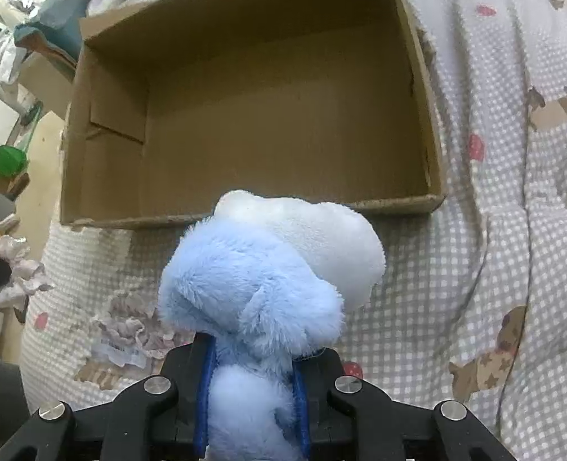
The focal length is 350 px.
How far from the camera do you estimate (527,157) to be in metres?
0.22

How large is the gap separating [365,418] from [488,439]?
0.03 m

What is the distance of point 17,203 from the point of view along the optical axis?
1.54m

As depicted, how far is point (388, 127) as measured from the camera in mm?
258

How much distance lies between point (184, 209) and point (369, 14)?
9.62 inches

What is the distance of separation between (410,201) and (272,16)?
209 millimetres

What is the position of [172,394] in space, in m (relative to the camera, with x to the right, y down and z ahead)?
(-0.026, 0.039, 0.073)

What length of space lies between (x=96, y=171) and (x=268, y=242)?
257mm

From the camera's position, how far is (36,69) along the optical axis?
0.71 metres

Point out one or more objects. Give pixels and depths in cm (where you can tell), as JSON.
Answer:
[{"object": "open cardboard box", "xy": [422, 96]}, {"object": "checked duvet", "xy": [538, 236], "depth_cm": 18.1}, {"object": "blue-and-white plush toy", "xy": [273, 293], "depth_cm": 9.0}]

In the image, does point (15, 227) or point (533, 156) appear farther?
point (15, 227)

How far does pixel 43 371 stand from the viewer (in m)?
0.28

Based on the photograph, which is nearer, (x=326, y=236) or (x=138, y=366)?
(x=326, y=236)

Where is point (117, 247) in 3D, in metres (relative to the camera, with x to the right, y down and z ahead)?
(-0.163, 0.017, 0.315)

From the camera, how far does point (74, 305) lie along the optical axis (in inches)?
12.39

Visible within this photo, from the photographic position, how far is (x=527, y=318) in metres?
0.16

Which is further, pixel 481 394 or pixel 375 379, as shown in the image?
pixel 375 379

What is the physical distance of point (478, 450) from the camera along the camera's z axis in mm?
54
